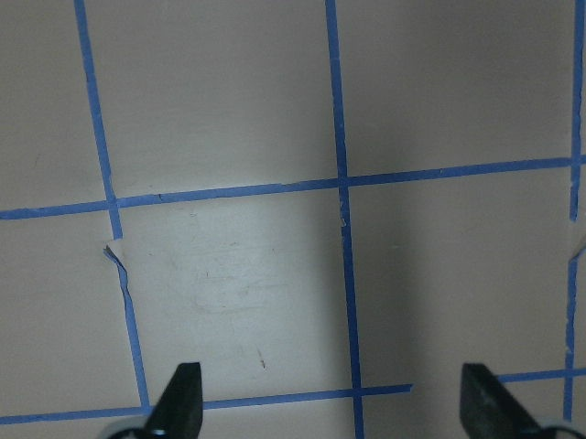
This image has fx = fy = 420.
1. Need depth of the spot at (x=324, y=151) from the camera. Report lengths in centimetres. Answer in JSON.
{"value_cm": 43.2}
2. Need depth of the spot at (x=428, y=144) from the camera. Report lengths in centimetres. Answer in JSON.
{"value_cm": 43.2}
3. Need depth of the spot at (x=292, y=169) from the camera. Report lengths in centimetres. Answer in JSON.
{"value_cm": 43.5}
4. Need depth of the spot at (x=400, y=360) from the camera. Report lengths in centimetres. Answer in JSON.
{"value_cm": 47.4}
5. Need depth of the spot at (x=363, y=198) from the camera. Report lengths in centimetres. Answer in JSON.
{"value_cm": 44.1}
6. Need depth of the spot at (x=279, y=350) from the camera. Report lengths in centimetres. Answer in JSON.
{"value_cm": 47.0}
